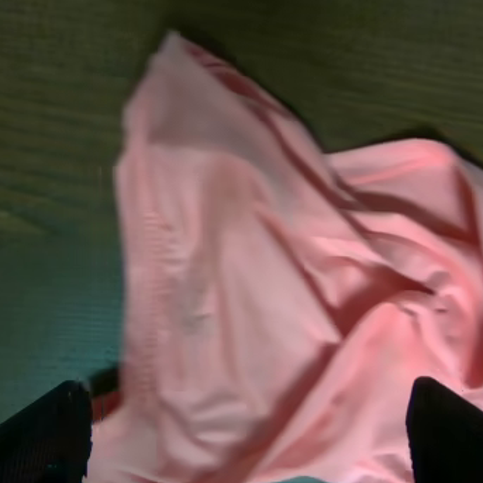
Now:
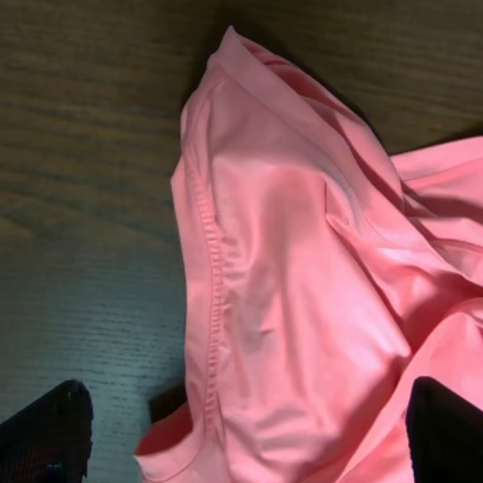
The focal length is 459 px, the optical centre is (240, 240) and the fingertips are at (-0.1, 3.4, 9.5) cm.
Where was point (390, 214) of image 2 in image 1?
[321, 207]
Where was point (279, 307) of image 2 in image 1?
[215, 293]
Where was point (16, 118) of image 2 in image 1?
[30, 125]
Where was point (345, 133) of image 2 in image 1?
[277, 128]
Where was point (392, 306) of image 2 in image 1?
[323, 294]
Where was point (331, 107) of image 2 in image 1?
[264, 105]
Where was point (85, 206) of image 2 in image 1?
[91, 205]
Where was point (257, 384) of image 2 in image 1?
[193, 367]
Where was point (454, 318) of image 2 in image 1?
[384, 309]
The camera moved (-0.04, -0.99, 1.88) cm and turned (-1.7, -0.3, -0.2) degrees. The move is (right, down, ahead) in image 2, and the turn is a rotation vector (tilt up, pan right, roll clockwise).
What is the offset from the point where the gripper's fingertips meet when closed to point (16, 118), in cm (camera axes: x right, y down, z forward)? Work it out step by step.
Match in image 1: (30, 125)
Lens distortion: small
Without the rotation = (30, 125) rotated by (1.7, 0.3, 0.2) degrees = (32, 110)
Parallax in x = 32 − 16 = 16 px
Pixels from centre = 32 − 240 = -208 px
Depth = (focal length × move right − pixels from centre × move ahead) / parallax = (459 × (-0.04) − (-208) × 1.88) / 16 = (-18.36 − (-391.04)) / 16 = 372.68 / 16 = 23.3 cm
Right of the camera = (x − centre x) × depth / focal length = (16 − 240) × 23.3 / 459 = -11.4 cm
Down from the camera = (y − centre y) × depth / focal length = (118 − 240) × 23.3 / 459 = -6.2 cm
From the fingertips = (right, down, depth) − fingertips = (-11.4, -6.2, 23.3) − (-0.1, 3.4, 9.5) = (-11.3, -9.6, 13.8) cm
Is that point where the fingertips would close? no
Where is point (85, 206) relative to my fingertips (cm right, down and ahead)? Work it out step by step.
Match in image 1: (91, 205)
Lens distortion: small
Without the rotation = (91, 205) rotated by (1.7, 0.3, 0.2) degrees = (93, 191)
Parallax in y = 191 − 206 = -15 px
Pixels from centre = 191 − 240 = -49 px
Depth = (focal length × move down − pixels from centre × move ahead) / parallax = (459 × (-0.99) − (-49) × 1.88) / (-15) = (-454.41 − (-92.12)) / (-15) = -362.29 / (-15) = 24.2 cm
Right of the camera = (x − centre x) × depth / focal length = (85 − 240) × 24.2 / 459 = -8.2 cm
Down from the camera = (y − centre y) × depth / focal length = (206 − 240) × 24.2 / 459 = -1.8 cm
From the fingertips = (right, down, depth) − fingertips = (-8.2, -1.8, 24.2) − (-0.1, 3.4, 9.5) = (-8.1, -5.2, 14.7) cm
Is that point where the fingertips would close? no
